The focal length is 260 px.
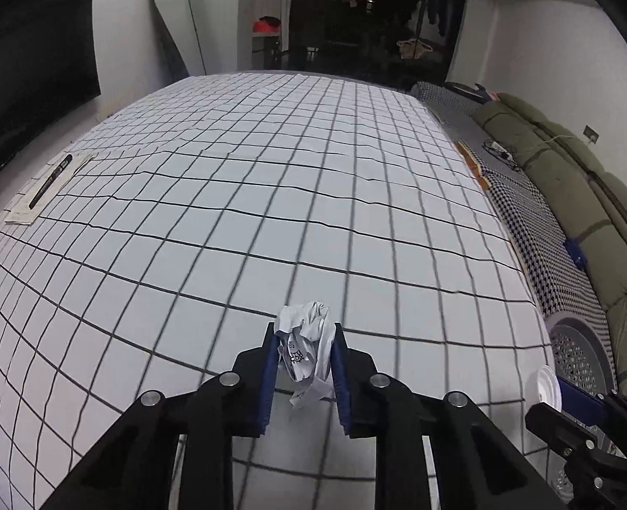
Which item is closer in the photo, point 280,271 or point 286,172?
point 280,271

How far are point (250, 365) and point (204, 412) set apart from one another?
0.03 m

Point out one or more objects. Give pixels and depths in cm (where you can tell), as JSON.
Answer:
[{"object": "table", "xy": [262, 185], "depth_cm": 26.1}, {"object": "crumpled paper ball", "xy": [306, 346], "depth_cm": 9.8}, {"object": "slim black marker pen", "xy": [51, 181]}, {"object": "grey perforated plastic basket", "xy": [580, 355]}]

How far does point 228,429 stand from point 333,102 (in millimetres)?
594

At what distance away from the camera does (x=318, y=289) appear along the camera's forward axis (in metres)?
0.18

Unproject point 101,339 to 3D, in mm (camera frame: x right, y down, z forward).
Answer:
(-152, 59, 133)

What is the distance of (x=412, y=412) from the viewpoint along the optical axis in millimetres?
60

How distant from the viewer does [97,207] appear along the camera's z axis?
0.726ft

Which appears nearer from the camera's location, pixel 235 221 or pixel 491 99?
pixel 235 221

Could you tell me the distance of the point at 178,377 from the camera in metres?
0.13

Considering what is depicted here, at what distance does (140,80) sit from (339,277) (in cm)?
204.5

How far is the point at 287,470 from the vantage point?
10.4cm

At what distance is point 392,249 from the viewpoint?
219mm

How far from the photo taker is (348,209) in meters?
0.25

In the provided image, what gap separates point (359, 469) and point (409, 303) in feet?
0.40

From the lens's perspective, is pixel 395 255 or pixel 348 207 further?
pixel 348 207

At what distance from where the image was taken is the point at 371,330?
0.17 meters

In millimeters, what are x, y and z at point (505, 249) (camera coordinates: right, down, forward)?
(225, -9, 244)
